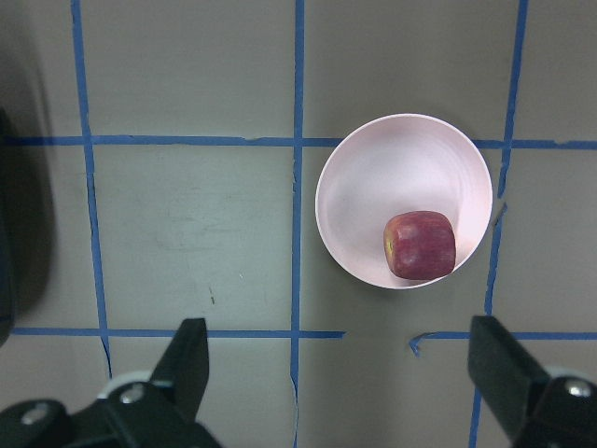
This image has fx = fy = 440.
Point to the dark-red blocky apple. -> (420, 245)
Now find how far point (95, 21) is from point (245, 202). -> 0.249m
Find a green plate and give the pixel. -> Not in the image
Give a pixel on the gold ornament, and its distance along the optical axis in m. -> No gold ornament in this image
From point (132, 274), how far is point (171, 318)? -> 0.071m
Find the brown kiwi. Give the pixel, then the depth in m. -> Can't see any brown kiwi
